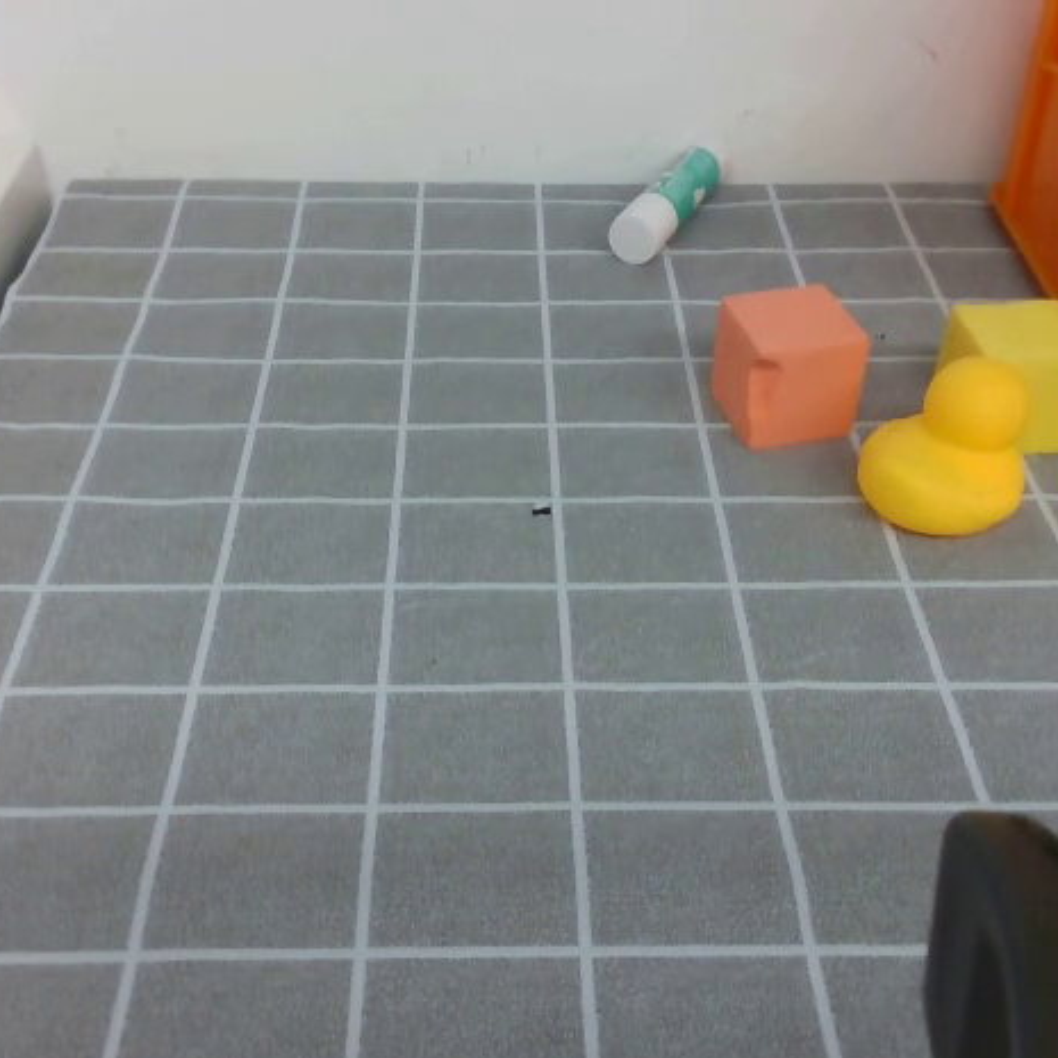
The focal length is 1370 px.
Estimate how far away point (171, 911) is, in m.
0.31
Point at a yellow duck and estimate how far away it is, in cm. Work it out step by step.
Pixel: (940, 472)
Endpoints: (937, 535), (947, 367)
Apparent span = sqrt((947 - 937)**2 + (535 - 367)**2) = 168 px
Real span ~ 5.1 cm
Depth = focal length * real span / apparent span = 1370 * 5.1 / 168 = 41.6 cm
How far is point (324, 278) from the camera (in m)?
0.53
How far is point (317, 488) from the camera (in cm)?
43.3
